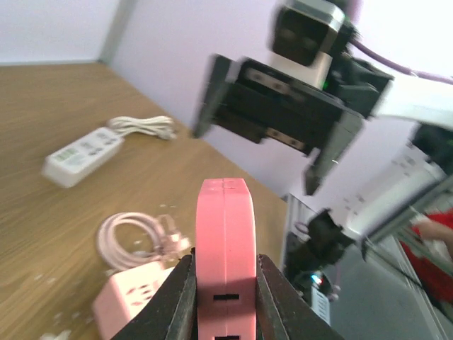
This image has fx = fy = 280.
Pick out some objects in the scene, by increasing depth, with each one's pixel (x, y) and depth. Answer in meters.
- pink power adapter: [226, 256], 0.076 m
- pink power adapter: [125, 294], 0.270 m
- white power strip: [69, 166], 0.424 m
- coiled white cord: [169, 246], 0.460 m
- coiled white cord: [162, 127], 0.692 m

